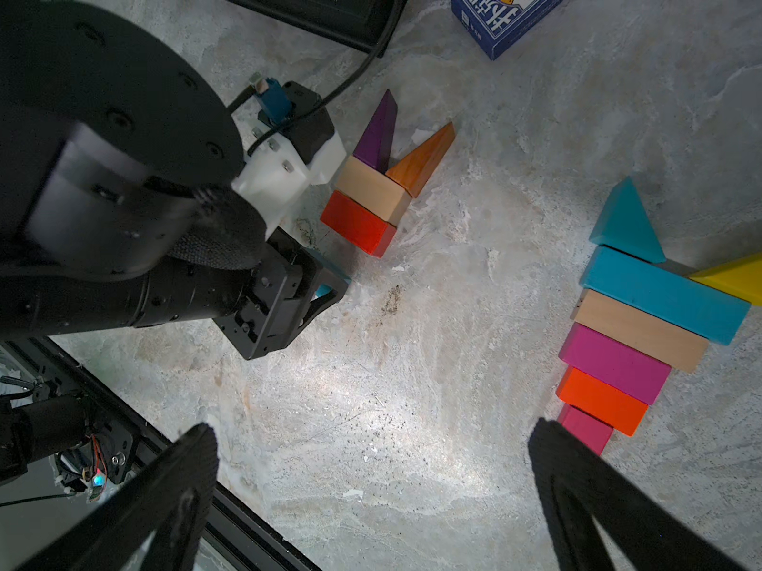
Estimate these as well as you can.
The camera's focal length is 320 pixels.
Tell me the gap between the fingertips and the beige block at 670,343. Tell me briefly.
Approximately 23.8 cm.
